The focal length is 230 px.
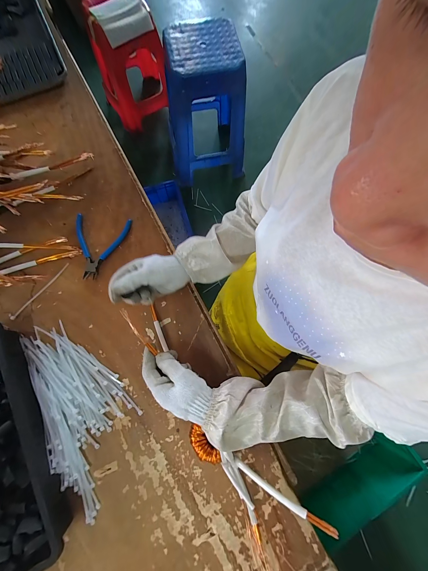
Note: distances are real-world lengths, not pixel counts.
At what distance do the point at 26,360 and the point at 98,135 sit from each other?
0.518 metres

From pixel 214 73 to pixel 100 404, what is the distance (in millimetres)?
1150

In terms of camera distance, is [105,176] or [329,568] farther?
[105,176]

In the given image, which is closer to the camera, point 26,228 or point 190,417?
point 190,417

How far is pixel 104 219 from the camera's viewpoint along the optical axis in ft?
1.658

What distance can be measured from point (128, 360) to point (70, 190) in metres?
0.395

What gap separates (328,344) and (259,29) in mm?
2730

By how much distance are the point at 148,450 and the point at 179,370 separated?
0.588ft

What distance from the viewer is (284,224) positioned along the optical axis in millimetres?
276

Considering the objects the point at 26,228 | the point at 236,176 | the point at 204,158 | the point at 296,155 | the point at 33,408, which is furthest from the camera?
the point at 236,176

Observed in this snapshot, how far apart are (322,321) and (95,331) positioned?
408 mm

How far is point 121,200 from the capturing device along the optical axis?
512 mm

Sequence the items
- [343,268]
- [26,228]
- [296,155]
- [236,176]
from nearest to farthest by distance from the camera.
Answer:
[343,268]
[296,155]
[26,228]
[236,176]

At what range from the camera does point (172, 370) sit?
1.141 feet

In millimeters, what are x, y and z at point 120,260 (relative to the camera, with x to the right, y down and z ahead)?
(-196, -53, 481)

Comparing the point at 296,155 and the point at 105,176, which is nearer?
the point at 296,155

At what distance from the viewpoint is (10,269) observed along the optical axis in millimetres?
448

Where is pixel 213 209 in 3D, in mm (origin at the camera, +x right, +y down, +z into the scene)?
(-5, -444, 1333)

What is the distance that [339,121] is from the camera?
0.720ft

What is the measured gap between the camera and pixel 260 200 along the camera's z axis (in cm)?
41.0

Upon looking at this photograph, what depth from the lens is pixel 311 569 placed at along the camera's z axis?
1.176ft

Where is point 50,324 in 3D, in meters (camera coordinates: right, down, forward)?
(-0.324, 0.077, 0.452)

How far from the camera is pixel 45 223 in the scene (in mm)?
493
